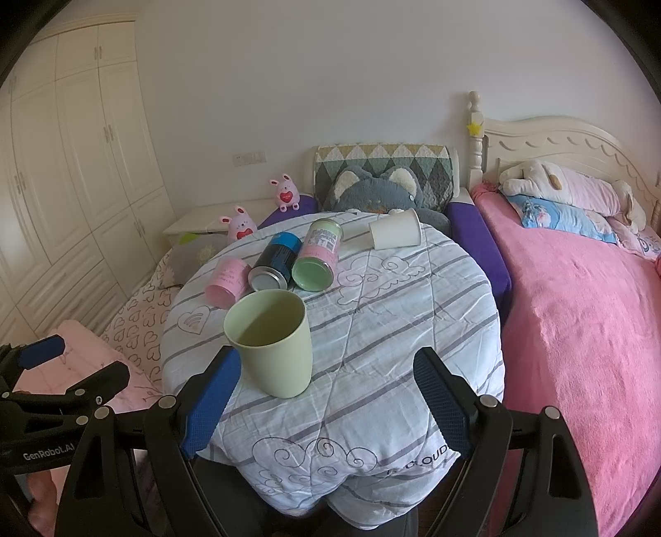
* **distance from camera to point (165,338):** 35.6 centimeters
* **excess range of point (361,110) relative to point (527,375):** 65.2 centimeters
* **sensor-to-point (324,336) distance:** 32.3 centimeters
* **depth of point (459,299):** 33.4 centimeters
